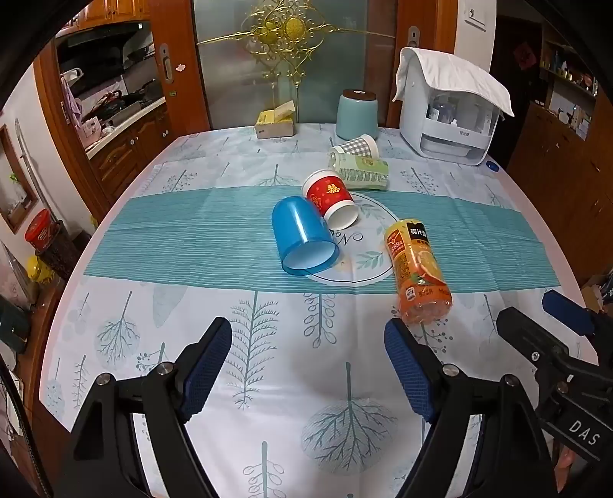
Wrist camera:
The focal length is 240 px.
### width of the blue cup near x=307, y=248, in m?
0.065 m

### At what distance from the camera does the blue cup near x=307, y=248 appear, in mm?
276 mm

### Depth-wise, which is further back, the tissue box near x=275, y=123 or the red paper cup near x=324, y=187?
the tissue box

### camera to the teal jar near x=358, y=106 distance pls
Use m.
0.477 m

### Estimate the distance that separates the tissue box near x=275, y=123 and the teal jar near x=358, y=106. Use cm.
22.1 cm

